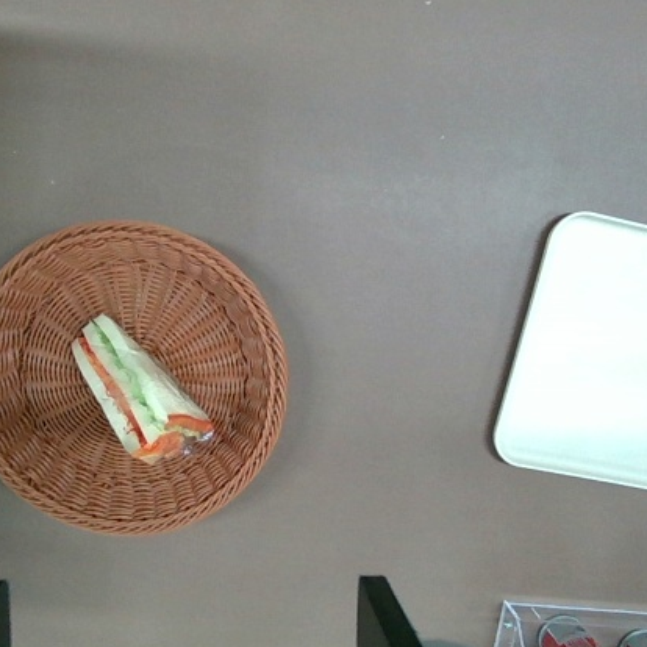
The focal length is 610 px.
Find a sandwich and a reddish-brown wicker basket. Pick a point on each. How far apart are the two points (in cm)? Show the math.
Sandwich: at (141, 393), depth: about 50.5 cm
Reddish-brown wicker basket: at (32, 291), depth: about 55.1 cm
Gap in the image plane: about 14.1 cm
Depth gap = 55.1 - 50.5 = 4.6 cm
Distance = sqrt(gap in the image plane^2 + depth gap^2) = sqrt(14.1^2 + 4.6^2) = 14.8 cm
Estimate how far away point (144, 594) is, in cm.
63.8
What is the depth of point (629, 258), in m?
0.606
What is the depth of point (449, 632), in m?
0.664
